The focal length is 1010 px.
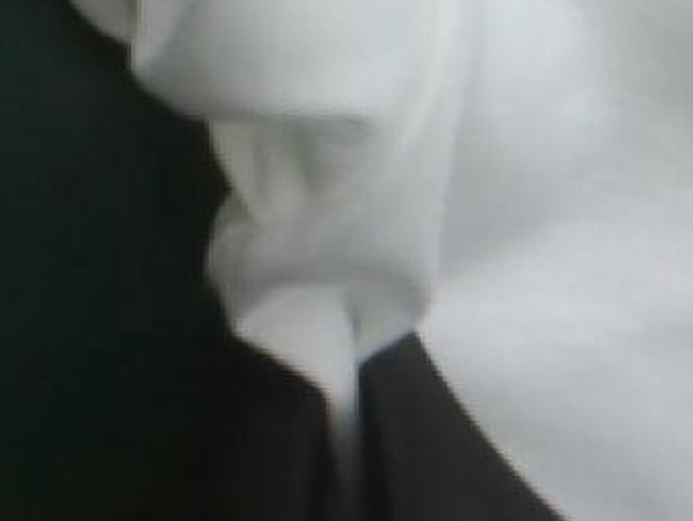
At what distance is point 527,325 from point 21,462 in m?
0.066

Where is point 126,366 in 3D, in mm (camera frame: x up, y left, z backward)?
(-13, 27, -128)

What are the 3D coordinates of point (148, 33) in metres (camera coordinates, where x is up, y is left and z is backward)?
(0.027, 0.023, -0.117)

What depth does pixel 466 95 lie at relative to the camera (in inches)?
5.02

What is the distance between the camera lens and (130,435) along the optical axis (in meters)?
0.129

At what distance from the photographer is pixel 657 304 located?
14.2 cm

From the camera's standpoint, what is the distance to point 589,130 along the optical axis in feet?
0.449

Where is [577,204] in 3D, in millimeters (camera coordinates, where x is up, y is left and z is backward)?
(8, -31, -138)

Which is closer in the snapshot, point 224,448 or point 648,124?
point 224,448

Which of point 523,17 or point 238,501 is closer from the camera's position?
point 238,501

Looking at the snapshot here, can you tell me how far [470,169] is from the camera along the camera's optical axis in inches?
5.13

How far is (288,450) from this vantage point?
89 millimetres

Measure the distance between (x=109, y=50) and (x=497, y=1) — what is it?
0.050 m

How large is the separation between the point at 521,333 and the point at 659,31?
0.148 feet

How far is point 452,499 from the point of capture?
0.081 m

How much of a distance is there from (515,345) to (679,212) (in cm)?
3.0

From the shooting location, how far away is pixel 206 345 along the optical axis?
13.0 cm

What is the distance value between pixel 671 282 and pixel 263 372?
0.218 ft

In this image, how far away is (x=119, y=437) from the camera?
12.9 centimetres

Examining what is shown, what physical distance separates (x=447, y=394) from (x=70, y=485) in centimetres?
5.4

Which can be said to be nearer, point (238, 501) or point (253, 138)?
point (238, 501)
